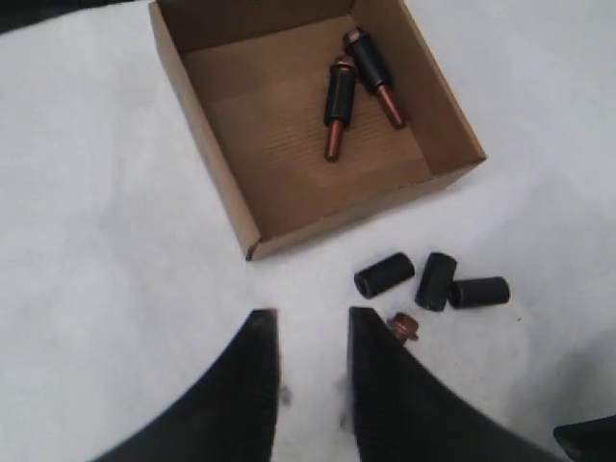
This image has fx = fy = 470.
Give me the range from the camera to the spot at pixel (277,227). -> 29.0 cm
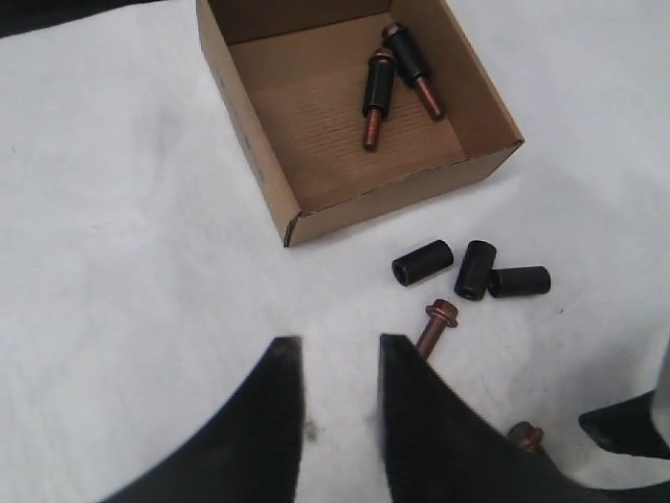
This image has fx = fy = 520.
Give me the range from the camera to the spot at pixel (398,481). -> 9.8 cm
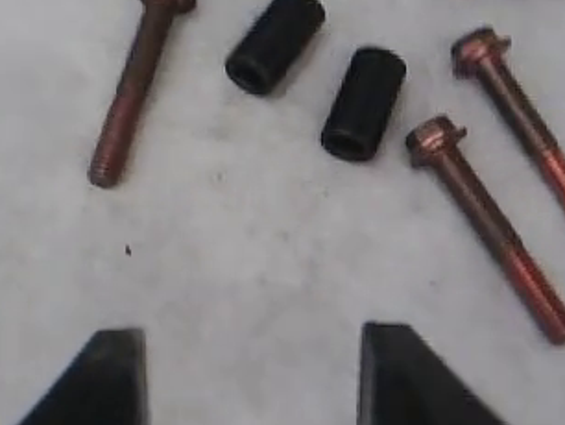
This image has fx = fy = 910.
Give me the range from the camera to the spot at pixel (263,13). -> 26.5 cm
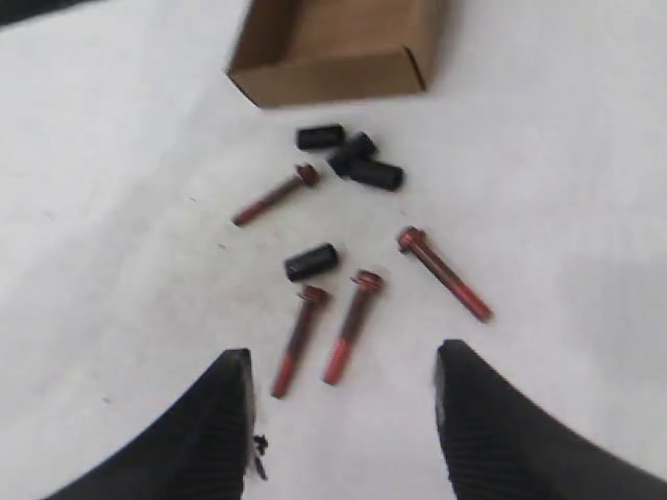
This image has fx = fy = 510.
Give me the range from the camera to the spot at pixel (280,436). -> 30.0 cm
